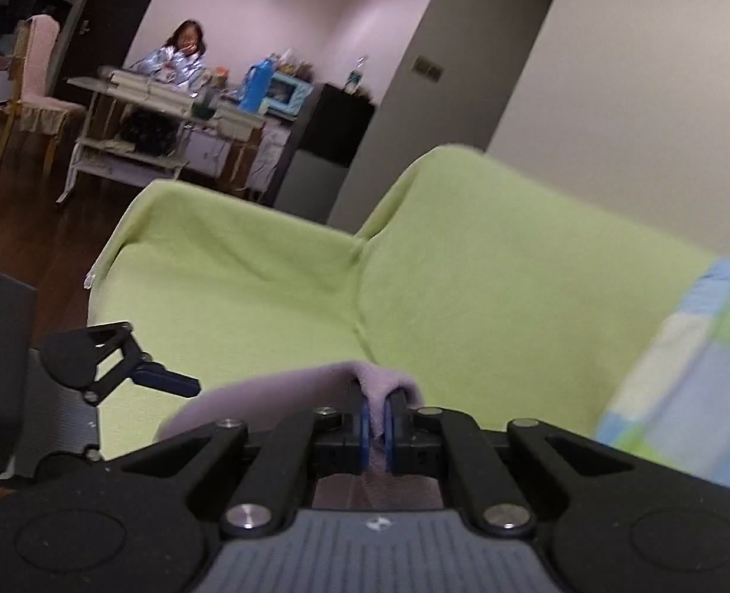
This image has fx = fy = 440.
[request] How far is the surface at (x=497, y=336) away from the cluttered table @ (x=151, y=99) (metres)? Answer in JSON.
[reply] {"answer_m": 1.96}
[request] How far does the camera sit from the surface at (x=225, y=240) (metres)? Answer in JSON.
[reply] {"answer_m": 0.99}
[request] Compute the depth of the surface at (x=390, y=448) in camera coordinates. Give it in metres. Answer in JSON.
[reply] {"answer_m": 0.09}
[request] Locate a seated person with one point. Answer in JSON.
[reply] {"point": [182, 51]}
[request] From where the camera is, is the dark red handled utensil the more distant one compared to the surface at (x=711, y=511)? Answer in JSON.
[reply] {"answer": null}
